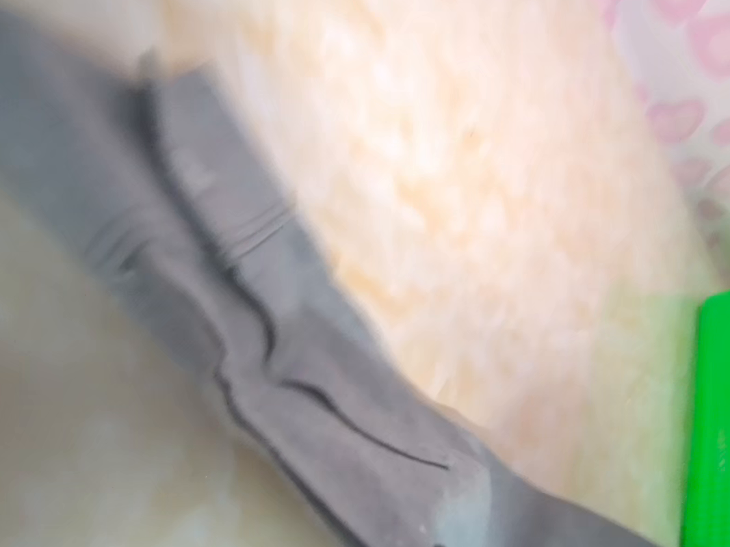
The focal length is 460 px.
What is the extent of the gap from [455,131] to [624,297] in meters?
0.225

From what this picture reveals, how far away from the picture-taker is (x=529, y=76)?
312 mm

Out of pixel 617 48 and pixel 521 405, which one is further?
pixel 617 48

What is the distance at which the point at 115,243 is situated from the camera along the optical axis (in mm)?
140

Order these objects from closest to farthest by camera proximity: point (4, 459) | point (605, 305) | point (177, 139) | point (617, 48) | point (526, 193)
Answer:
point (4, 459) < point (177, 139) < point (526, 193) < point (605, 305) < point (617, 48)

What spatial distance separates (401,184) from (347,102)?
41 mm

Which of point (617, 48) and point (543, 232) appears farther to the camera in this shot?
point (617, 48)

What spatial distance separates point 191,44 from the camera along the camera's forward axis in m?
0.168

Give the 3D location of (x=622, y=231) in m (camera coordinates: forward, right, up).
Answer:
(0.383, 0.228, 0.034)

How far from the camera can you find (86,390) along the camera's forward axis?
5.25 inches

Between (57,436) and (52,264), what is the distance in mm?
43

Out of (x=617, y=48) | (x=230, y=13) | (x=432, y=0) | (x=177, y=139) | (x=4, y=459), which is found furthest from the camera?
(x=617, y=48)

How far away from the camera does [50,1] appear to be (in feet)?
0.475

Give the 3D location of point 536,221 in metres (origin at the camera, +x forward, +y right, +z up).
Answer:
(0.293, 0.113, 0.031)

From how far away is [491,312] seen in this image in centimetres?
25.0

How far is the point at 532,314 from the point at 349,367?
0.152 m

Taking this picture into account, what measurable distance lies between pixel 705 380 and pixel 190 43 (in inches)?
20.92

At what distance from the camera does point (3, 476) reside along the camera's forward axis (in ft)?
0.395

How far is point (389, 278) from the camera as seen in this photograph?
20.7cm

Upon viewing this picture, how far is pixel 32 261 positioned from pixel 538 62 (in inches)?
12.31

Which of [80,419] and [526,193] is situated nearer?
[80,419]

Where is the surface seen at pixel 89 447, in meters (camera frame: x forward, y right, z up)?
(0.132, -0.074, -0.045)

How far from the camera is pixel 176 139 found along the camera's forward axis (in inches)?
6.10
